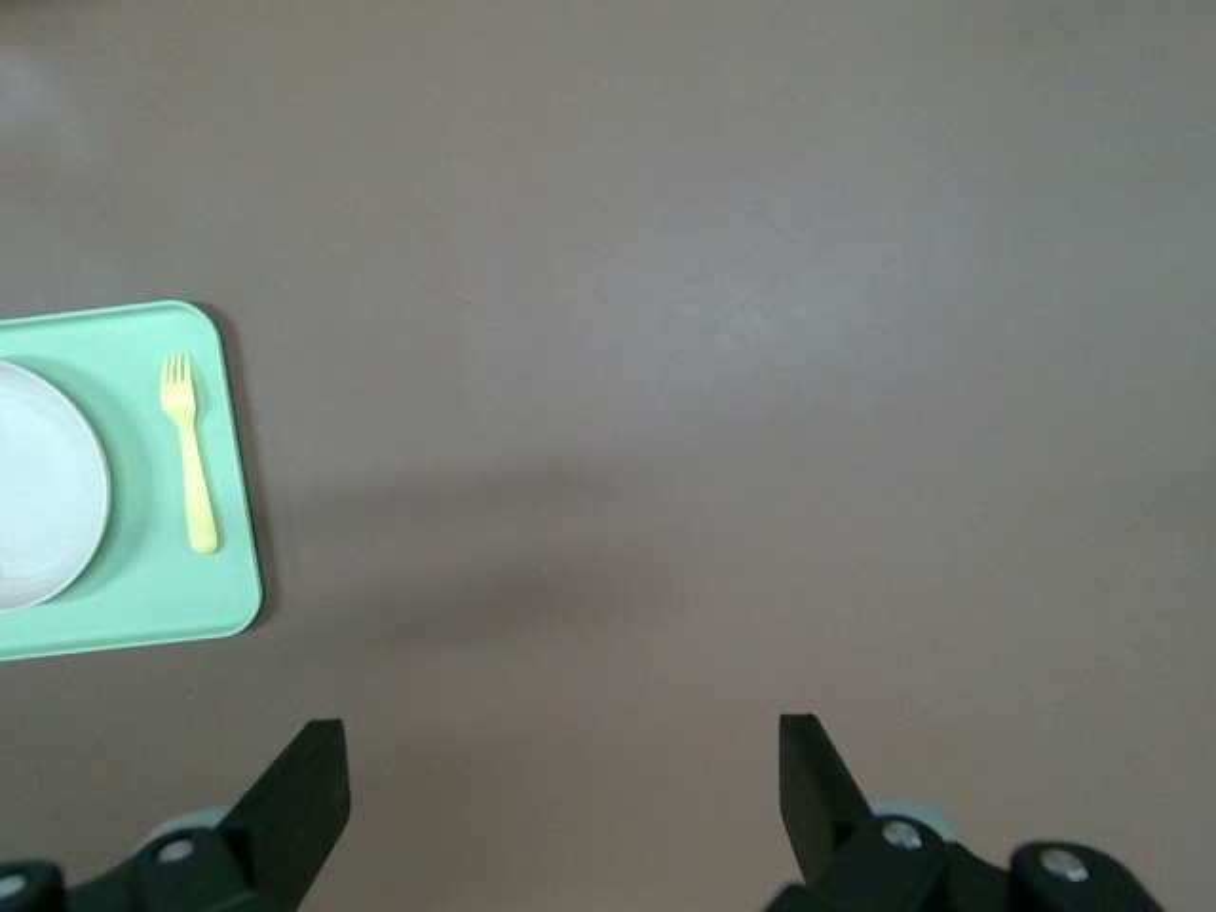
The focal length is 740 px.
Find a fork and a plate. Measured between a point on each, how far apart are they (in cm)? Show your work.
Fork: pixel (179, 403), depth ≈ 56.5 cm
Plate: pixel (52, 460), depth ≈ 57.4 cm
Difference in the image plane ≈ 11.6 cm
Depth difference = 57.4 - 56.5 = 0.9 cm
Total distance = √(difference in the image plane² + depth difference²) = √(11.6² + 0.9²) = 11.6 cm
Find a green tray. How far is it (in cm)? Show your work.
Position in the image: (145, 593)
Edge pixels: (98, 310), (133, 645)
Apparent span = √((133 - 98)² + (645 - 310)²) = 337 px
Physical span ≈ 26.8 cm
Distance = focal length × physical span / apparent span = 740 × 26.8 / 337 = 58.8 cm
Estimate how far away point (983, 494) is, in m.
0.569
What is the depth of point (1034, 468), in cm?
56.6
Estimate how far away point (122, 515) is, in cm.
58.1
